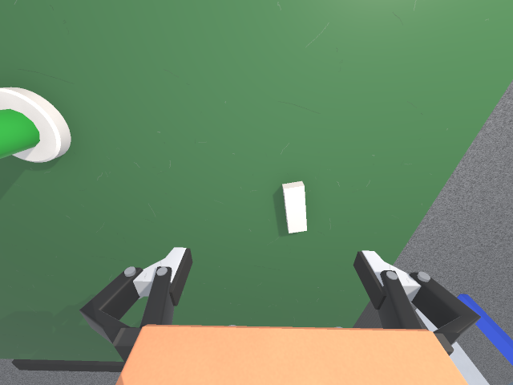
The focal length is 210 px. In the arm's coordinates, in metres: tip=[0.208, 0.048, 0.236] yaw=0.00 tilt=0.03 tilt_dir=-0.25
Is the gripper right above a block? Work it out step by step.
Block: pixel (295, 206)
Where the gripper would land: (259, 146)
Gap right in the picture ≈ 0.057 m
Gap up in the picture ≈ -0.091 m
Picture right, in the arm's axes = (cos(yaw), sin(yaw)) = (cos(0.00), sin(0.00)) = (1.000, 0.000)
Picture up, in the arm's axes = (-sin(yaw), cos(yaw)) = (0.000, 1.000)
Move = gap right × picture right + gap up × picture up = 0.057 × (1.000, 0.000) + (-0.091) × (0.000, 1.000) = (0.057, -0.091) m
Goal = tip + move = (0.208, 0.048) + (0.057, -0.091) = (0.265, -0.043) m
Distance to move = √(0.057² + (-0.091)²) = 0.107 m
Lined up (within 0.02 m)? 0.107 ≥ 0.02, so no
